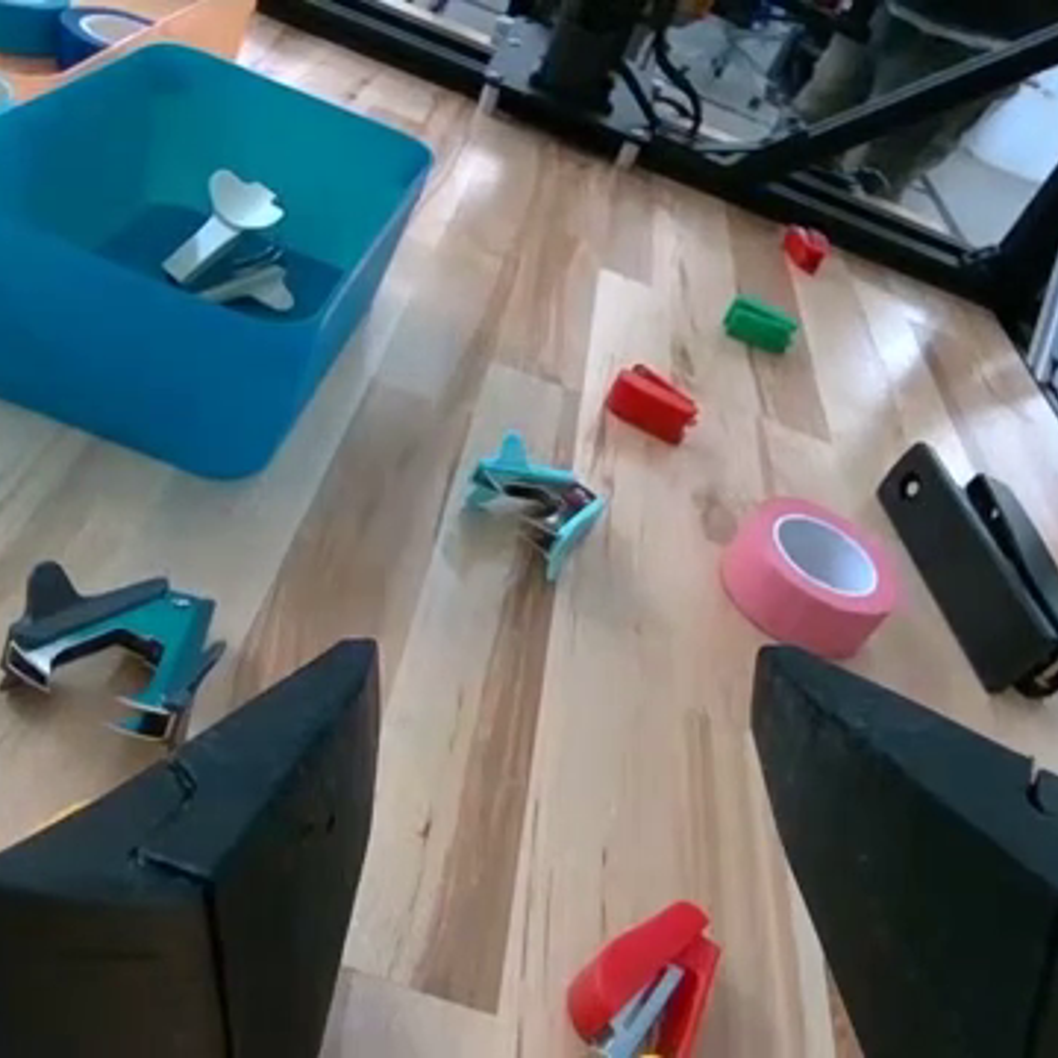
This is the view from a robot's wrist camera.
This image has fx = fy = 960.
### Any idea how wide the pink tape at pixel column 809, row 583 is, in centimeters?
Approximately 6.0 cm

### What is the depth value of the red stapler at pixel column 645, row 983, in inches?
Approximately 8.5 in

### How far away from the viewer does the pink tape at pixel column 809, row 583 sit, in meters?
Approximately 0.339 m

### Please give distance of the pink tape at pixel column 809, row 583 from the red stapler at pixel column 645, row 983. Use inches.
Approximately 6.6 in

